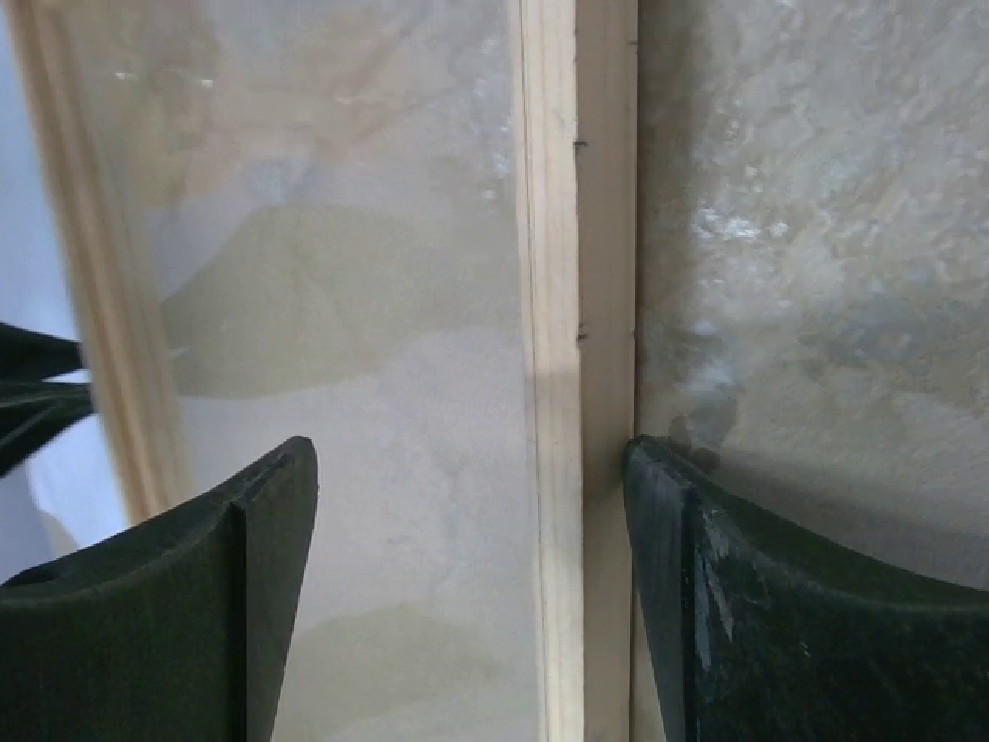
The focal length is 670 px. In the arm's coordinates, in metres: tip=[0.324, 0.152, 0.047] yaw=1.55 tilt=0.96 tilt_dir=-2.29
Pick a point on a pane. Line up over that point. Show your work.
Pane: pixel (299, 122)
Where the gripper would land: (557, 413)
Offset right in the image ≈ -0.100 m
Offset up in the image ≈ 0.071 m
Image right, in the arm's axes = (cos(yaw), sin(yaw)) = (cos(1.55), sin(1.55)) = (0.021, 1.000)
Image up, in the arm's axes = (-sin(yaw), cos(yaw)) = (-1.000, 0.021)
Move = offset right * image right + offset up * image up = -0.100 * (0.021, 1.000) + 0.071 * (-1.000, 0.021) = (-0.073, -0.099) m
Goal = tip + move = (0.324, 0.152) + (-0.073, -0.099) = (0.251, 0.053) m
Distance to move = sqrt((-0.073)^2 + (-0.099)^2) = 0.123 m
Lined up before moving (within 0.02 m)? 0.123 >= 0.02, so no
